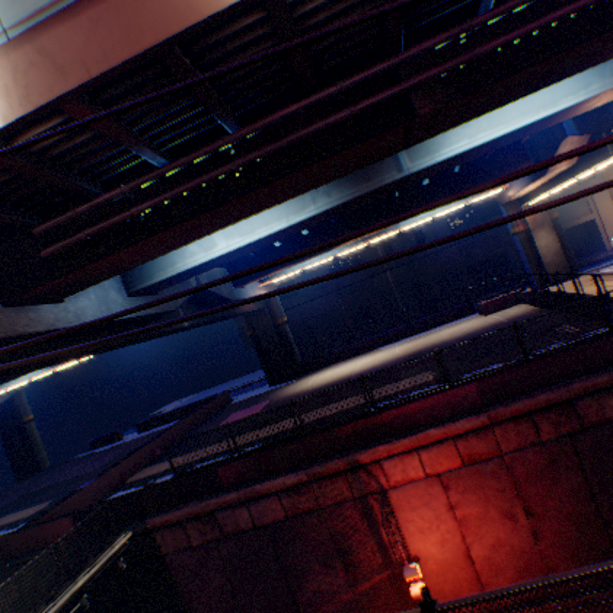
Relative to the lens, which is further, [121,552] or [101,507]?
[121,552]

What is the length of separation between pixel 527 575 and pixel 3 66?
59.1ft

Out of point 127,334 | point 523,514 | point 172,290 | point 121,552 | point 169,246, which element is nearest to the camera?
point 127,334

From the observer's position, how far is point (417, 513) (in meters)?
14.8

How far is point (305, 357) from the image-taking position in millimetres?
53244

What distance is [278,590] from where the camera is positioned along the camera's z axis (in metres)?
15.8

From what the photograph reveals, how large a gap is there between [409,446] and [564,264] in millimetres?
25287

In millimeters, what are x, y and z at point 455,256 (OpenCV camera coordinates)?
(14569, -4779, 45376)

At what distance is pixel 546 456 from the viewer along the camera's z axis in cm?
1398

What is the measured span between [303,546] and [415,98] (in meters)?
13.9

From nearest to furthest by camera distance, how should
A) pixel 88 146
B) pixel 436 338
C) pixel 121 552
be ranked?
pixel 88 146 < pixel 121 552 < pixel 436 338

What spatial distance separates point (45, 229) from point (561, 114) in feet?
48.8

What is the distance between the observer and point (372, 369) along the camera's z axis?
1124 inches

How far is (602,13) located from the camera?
861 centimetres

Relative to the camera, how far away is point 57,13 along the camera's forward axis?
6.90 meters

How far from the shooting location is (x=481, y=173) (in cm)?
2471

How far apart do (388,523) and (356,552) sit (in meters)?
1.49

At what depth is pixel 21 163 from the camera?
828cm

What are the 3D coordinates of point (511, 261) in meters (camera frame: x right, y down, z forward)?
(20.72, -4.48, 46.65)

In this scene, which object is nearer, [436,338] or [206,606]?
[206,606]

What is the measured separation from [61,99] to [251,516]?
13618 millimetres

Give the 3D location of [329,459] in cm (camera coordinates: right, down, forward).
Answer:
(77, 498, 1513)

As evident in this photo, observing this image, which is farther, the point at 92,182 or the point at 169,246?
the point at 169,246
